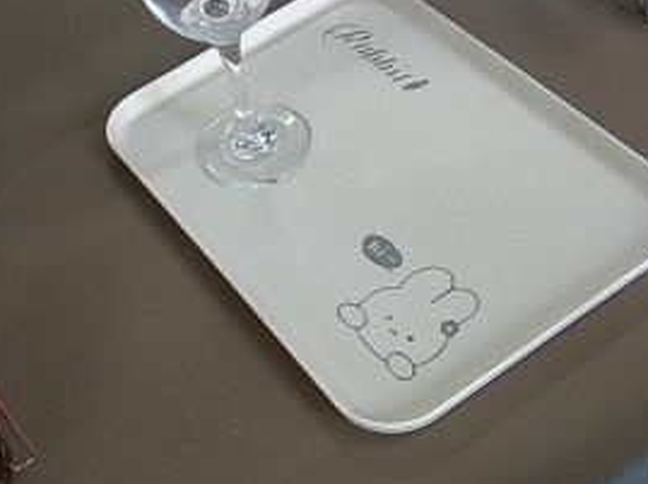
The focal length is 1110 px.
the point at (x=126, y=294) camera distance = 62.0 centimetres
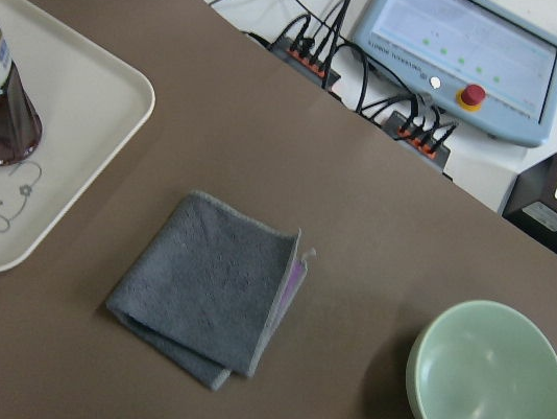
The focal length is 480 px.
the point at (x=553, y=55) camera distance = 71.0 centimetres
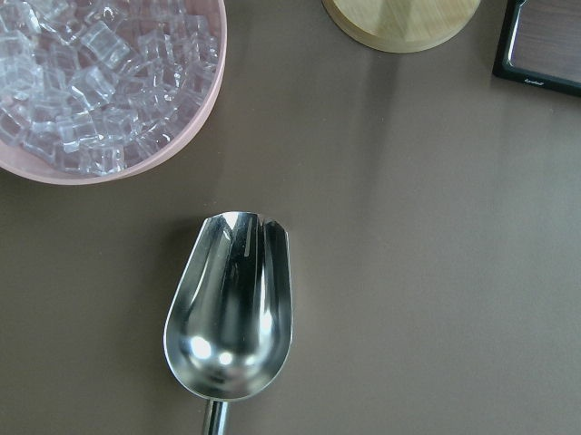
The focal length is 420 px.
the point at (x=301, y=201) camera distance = 36.6 centimetres
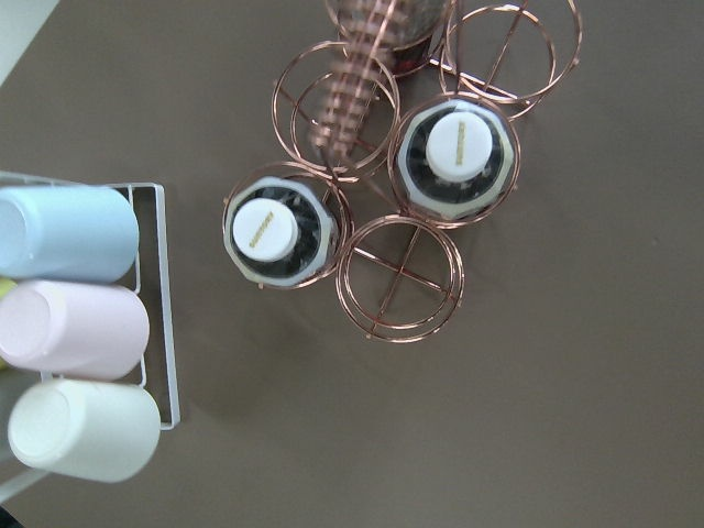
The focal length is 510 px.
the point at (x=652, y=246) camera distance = 40.1 centimetres
